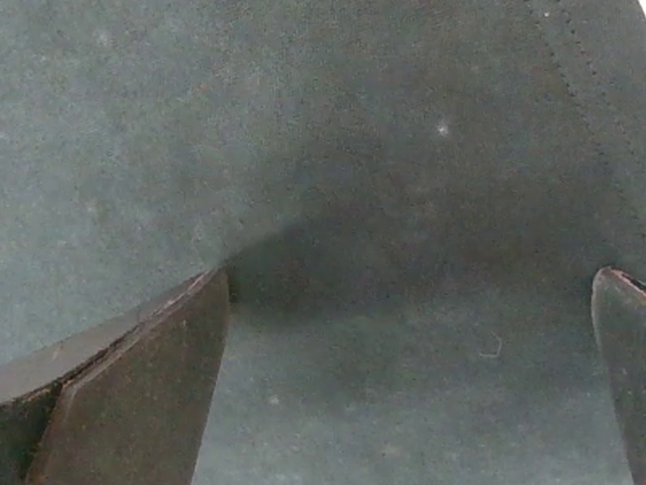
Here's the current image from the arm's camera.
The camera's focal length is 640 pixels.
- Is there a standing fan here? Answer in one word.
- No
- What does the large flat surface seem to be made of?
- It seems to be made of fabric.
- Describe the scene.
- A dark grey-green surface that looks like fabric fills most of the view, with a few pale specks on it and two lines of stitching at the upper right. Two dark gripper fingers reach in from the lower left and lower right, with a soft shadow between them. Nothing is held between the fingers.
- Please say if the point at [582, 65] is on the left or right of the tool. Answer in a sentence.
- That's right.
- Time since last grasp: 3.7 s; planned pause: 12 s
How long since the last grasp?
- It has been 3.7 s since the last grasp.
